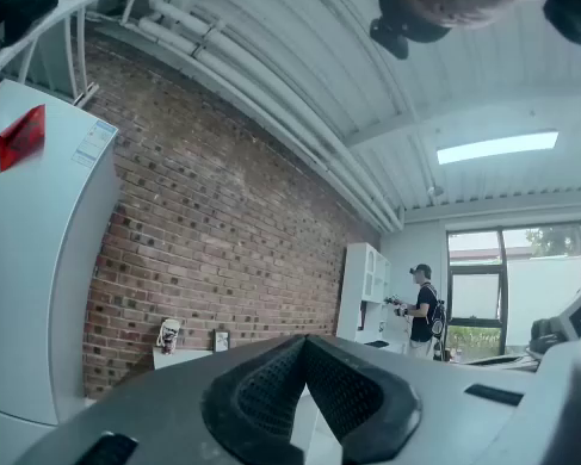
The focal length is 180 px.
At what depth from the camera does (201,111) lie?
110.6 centimetres

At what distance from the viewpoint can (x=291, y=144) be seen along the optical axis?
65.53 inches

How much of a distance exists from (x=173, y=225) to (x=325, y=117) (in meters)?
1.646

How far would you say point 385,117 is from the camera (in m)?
1.460

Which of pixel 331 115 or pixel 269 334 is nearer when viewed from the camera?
pixel 269 334

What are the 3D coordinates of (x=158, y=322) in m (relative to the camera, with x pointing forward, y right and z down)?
(0.795, -0.734, 0.476)

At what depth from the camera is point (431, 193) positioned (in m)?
1.701

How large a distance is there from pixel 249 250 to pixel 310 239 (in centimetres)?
67.8

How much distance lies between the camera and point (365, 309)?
215.8 centimetres

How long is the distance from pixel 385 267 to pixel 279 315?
5.739ft

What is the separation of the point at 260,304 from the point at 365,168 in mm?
1933

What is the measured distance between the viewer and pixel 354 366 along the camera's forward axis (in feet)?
0.211

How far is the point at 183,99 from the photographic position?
1013 millimetres

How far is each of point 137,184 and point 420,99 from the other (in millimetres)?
2180

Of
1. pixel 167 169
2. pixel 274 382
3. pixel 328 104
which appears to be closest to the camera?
pixel 274 382

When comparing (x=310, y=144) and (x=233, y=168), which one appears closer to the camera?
(x=233, y=168)

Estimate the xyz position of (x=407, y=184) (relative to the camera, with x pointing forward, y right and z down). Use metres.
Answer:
(2.252, 1.649, -0.718)

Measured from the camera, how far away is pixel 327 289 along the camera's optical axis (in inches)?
72.01

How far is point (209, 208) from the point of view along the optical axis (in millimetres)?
1104

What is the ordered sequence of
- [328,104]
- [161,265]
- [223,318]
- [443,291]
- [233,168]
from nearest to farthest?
[161,265] < [223,318] < [233,168] < [328,104] < [443,291]

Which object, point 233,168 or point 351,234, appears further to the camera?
point 351,234

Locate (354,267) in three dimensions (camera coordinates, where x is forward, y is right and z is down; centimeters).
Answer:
(190.0, 71.8, 38.8)

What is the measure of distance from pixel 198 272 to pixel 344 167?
1.618 meters
